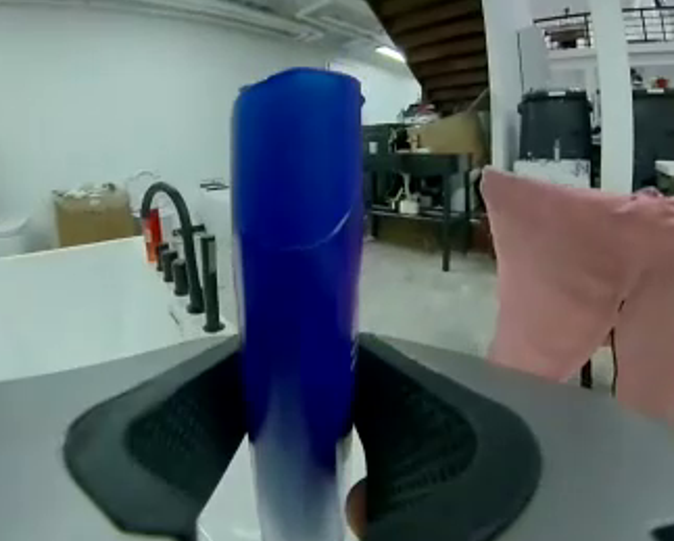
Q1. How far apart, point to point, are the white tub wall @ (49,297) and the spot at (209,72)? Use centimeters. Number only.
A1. 309

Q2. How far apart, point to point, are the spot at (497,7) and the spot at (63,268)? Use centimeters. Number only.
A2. 368

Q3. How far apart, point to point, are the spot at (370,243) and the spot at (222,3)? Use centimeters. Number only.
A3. 293

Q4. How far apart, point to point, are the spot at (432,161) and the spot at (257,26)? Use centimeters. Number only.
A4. 287

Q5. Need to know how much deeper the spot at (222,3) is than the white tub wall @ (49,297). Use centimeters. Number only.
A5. 134

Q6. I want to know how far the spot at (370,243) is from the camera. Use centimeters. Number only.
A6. 296

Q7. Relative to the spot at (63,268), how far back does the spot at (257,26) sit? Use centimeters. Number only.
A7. 199

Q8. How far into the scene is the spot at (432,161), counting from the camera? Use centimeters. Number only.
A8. 220

